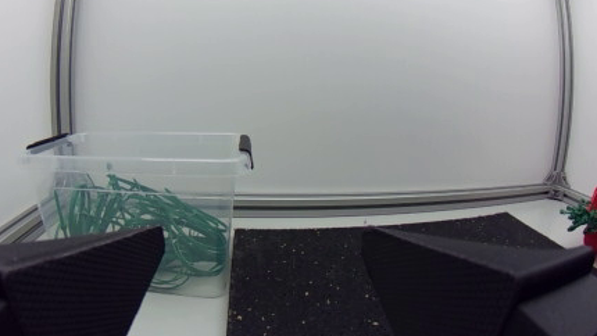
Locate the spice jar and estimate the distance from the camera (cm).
I can't spot any spice jar.

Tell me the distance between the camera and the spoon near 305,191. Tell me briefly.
This photo doesn't show any spoon.

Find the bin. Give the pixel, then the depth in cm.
143,207, 29.8 centimeters

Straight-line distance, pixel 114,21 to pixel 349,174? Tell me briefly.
roughly 59.2 centimeters

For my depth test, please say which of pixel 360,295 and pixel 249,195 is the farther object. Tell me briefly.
Pixel 249,195 is more distant.

